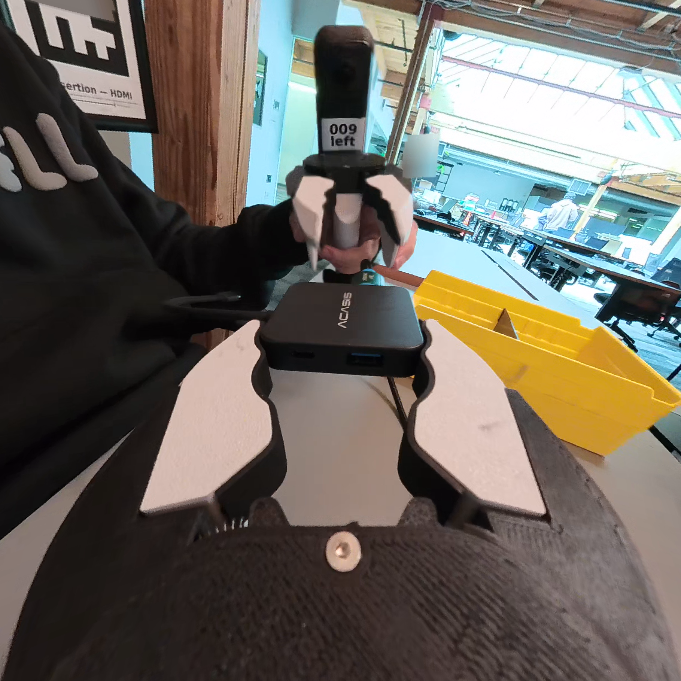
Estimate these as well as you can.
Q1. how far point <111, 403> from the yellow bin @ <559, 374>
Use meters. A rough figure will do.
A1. 0.42 m

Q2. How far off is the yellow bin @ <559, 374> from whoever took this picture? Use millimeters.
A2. 323 mm

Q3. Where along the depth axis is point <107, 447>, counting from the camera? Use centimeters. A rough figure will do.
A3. 22 cm

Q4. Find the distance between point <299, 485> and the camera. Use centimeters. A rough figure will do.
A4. 23 cm

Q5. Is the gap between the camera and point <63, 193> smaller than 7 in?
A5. no

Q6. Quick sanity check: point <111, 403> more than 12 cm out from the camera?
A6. yes

